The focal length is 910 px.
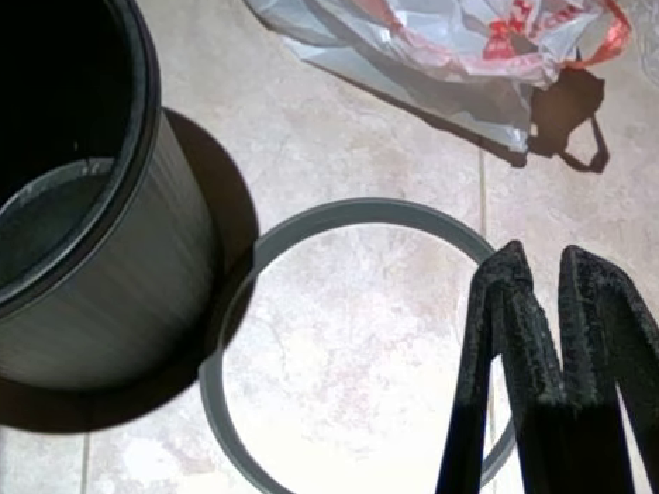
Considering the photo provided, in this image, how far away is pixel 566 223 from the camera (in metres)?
0.719

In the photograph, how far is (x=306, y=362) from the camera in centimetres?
70.4

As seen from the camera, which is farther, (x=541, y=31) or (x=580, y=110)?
(x=580, y=110)

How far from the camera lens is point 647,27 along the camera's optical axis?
2.497ft

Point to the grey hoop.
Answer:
(255, 477)

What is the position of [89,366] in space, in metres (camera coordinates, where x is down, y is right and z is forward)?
(0.079, -0.154, 0.617)

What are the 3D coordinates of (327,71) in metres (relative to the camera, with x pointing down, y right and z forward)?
(-0.147, 0.000, 0.789)

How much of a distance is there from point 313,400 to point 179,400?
10.1 cm

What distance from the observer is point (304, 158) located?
0.763 metres

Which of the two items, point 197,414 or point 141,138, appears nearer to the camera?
point 141,138

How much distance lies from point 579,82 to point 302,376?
1.113 feet

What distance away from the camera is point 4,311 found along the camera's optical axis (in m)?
0.462

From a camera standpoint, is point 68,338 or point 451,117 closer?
point 68,338

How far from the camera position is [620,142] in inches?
28.97

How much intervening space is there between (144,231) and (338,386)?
8.90 inches

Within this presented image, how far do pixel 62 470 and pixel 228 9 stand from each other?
0.405m

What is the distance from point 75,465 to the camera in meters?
0.699

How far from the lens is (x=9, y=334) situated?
0.485 m
